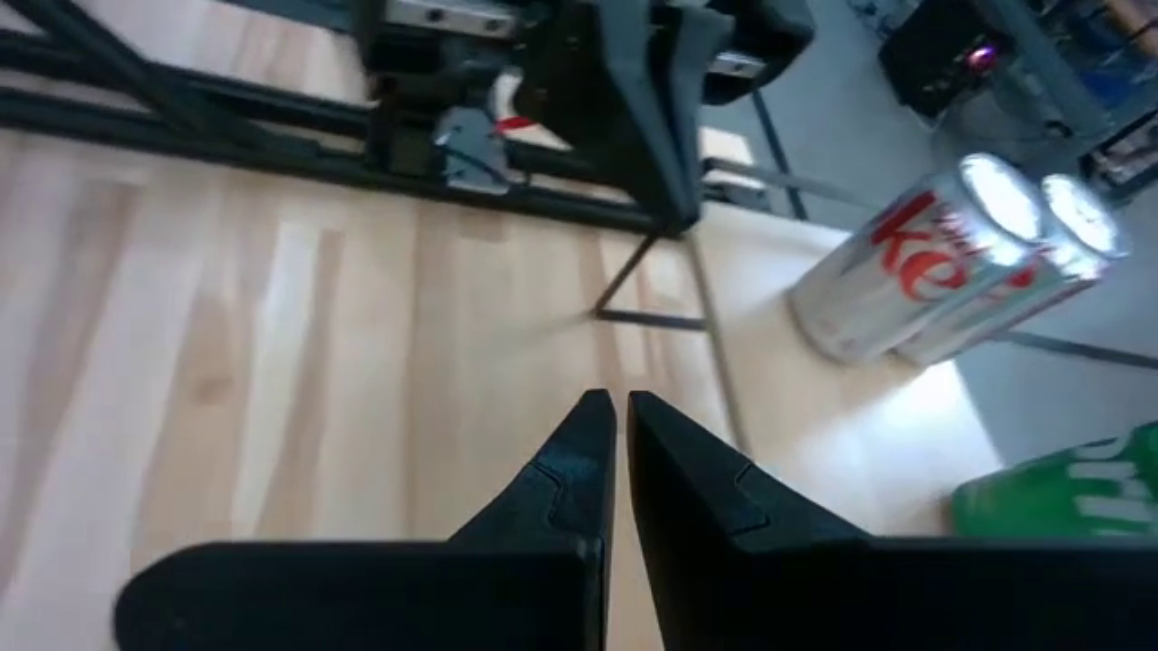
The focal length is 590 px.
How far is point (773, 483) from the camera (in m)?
0.068
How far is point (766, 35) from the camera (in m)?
0.250
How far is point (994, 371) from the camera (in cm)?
210.7
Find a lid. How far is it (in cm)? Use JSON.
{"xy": [1082, 214], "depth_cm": 30.4}
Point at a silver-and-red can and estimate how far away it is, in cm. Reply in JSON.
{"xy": [943, 246], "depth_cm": 27.8}
